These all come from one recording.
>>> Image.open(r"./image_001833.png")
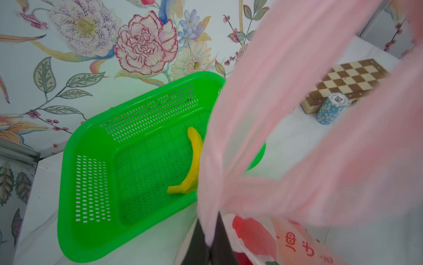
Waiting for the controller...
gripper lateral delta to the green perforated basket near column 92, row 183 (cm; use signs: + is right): -24.4
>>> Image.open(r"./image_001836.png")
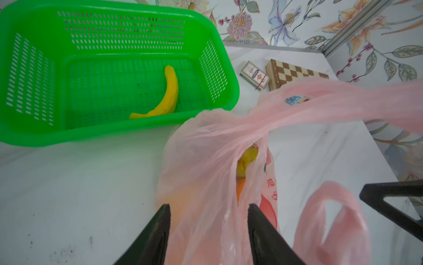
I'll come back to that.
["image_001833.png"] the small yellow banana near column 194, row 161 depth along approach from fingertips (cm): 20.4
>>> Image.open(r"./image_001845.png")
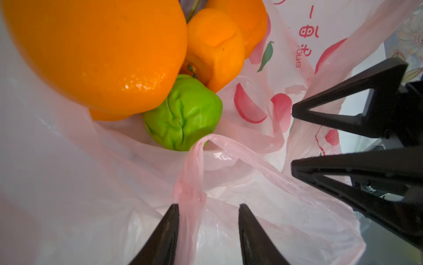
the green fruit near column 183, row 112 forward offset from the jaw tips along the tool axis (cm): 4.5
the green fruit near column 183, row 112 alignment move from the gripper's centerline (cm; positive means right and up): (-1.8, +4.8)
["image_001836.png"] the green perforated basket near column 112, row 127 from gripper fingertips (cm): 18.9
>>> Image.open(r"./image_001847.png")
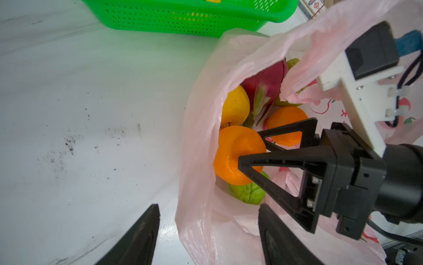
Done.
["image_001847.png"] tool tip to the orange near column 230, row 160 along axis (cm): 8.2
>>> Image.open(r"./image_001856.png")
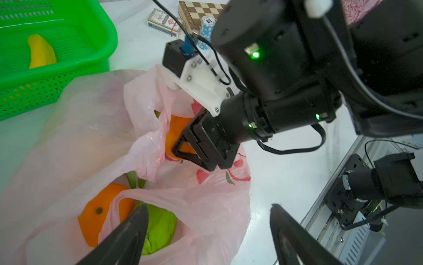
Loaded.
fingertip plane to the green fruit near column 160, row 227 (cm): 6.5
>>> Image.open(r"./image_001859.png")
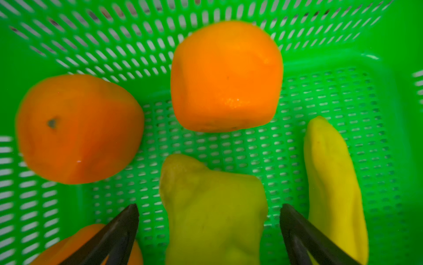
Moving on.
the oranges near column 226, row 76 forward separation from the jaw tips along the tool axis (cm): 1.7
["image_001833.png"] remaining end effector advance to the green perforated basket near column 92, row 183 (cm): 17.2
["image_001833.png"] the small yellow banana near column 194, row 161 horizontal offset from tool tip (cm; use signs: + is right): -2.9
